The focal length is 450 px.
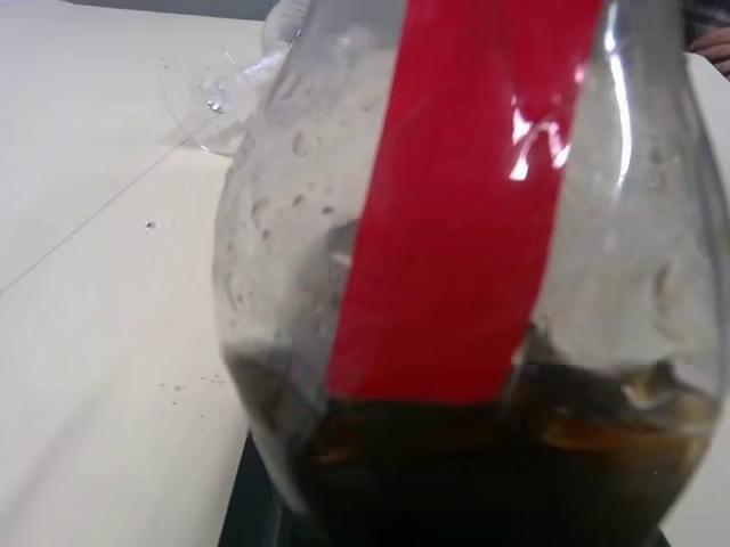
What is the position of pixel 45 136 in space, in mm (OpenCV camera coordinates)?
(-208, -92, 292)

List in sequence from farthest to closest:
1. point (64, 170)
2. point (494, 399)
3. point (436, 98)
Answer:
point (64, 170), point (436, 98), point (494, 399)

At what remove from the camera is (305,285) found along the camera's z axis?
0.108m

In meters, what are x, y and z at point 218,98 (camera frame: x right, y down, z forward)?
(-0.087, -0.107, 0.269)

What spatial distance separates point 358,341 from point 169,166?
226 mm

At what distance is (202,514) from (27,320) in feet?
0.365

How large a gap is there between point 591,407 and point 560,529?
2.5 centimetres

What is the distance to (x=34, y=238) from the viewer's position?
0.212m

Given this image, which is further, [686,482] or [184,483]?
[184,483]

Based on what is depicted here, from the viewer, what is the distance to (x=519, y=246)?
4.39 inches

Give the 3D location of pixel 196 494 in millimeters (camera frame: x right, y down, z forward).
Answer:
(-47, 61, 126)

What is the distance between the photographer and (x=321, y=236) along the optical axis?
115 mm

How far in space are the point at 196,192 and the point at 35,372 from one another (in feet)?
0.406

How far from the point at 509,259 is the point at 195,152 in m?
0.234

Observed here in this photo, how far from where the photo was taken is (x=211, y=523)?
0.121 meters

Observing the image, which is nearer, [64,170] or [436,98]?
[436,98]

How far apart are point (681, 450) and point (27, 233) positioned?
266 millimetres

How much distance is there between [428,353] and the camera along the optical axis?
0.083m

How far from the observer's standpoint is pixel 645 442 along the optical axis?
3.55 inches

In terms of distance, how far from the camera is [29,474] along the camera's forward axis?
0.420ft

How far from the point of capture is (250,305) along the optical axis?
117 millimetres

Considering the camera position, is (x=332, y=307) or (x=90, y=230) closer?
(x=332, y=307)

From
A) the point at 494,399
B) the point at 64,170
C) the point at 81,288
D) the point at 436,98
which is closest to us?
the point at 494,399
